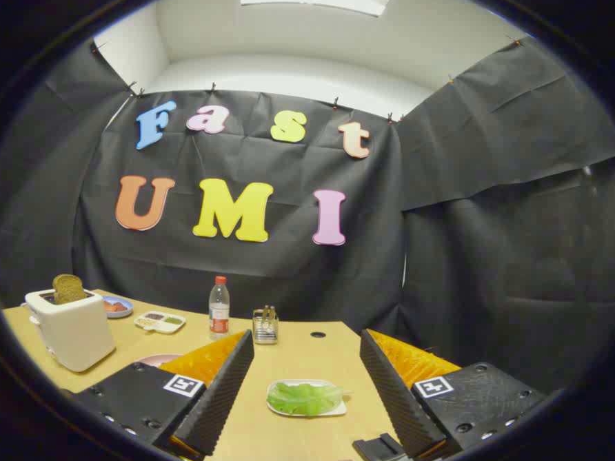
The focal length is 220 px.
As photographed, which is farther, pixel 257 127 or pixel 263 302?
pixel 257 127

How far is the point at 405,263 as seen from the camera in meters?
1.070

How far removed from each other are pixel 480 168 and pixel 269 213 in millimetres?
948

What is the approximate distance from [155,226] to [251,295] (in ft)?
1.957

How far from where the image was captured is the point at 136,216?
2.761ft

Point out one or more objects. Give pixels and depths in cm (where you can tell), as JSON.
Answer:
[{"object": "leafy greens", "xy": [303, 397], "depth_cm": 26.3}, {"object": "toaster", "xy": [74, 330]}, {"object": "tabletop", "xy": [296, 354], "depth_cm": 52.1}]

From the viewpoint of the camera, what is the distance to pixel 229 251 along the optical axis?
0.957 meters

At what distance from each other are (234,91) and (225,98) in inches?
3.50

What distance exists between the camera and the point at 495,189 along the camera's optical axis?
1.833 feet

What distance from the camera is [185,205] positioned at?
3.046 feet

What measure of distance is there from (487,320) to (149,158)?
1691 millimetres

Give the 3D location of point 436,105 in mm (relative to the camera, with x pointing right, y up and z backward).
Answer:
(659, 759, -825)

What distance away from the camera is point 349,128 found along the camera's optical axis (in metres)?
1.155

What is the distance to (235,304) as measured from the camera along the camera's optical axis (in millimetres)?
923

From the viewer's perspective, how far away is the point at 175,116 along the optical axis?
0.933m

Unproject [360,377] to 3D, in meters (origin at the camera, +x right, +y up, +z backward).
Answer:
(0.116, -0.384, -0.387)
